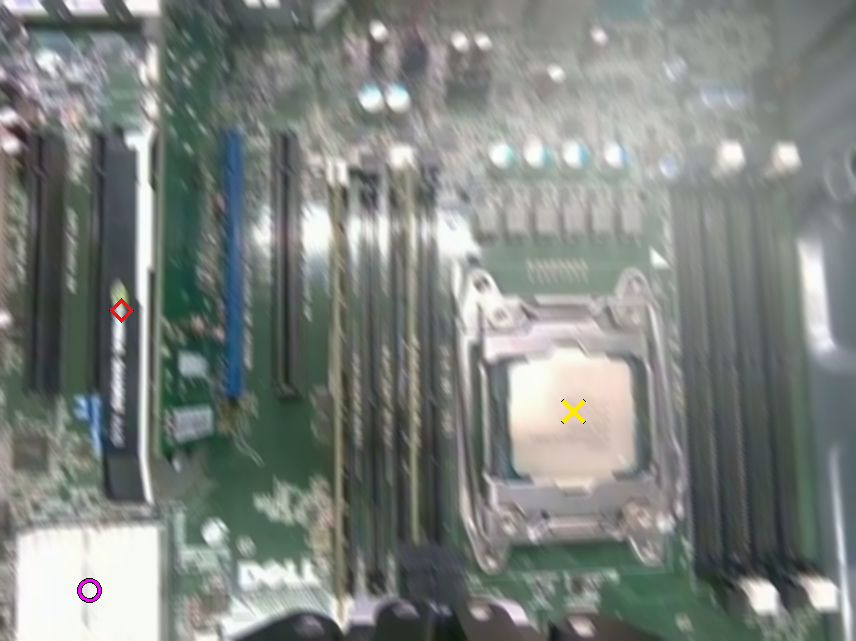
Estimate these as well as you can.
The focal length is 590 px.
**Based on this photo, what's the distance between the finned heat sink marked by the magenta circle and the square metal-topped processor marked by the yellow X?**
approximately 16.6cm

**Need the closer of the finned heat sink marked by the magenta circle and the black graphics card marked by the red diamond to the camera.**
the black graphics card

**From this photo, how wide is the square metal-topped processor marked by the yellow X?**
approximately 4.4cm

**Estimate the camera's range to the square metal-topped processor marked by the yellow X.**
approximately 19.9cm

